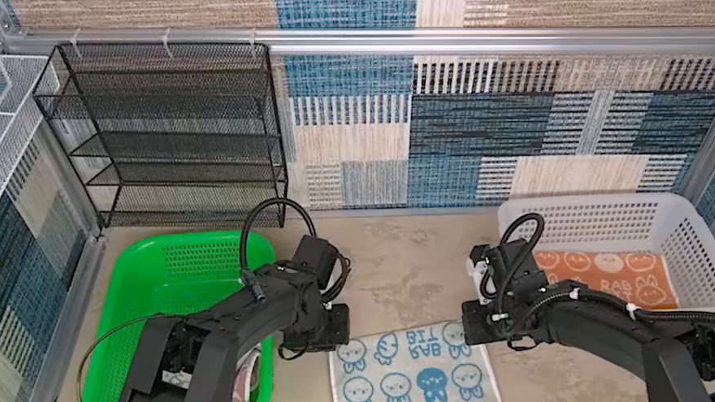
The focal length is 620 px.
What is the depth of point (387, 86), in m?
1.055
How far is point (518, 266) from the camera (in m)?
0.808
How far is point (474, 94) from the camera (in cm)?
107.2
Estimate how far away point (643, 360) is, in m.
0.559
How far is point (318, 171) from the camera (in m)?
1.190
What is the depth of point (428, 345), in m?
1.019
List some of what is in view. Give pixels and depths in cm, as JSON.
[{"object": "black wire mesh shelf", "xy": [165, 133], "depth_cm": 111.6}]
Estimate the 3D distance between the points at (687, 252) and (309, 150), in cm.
70.0
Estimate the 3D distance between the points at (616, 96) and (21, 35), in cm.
97.3
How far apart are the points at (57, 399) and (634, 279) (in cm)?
99.6
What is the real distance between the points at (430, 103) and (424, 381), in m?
0.482
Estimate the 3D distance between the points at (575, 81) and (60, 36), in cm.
83.5
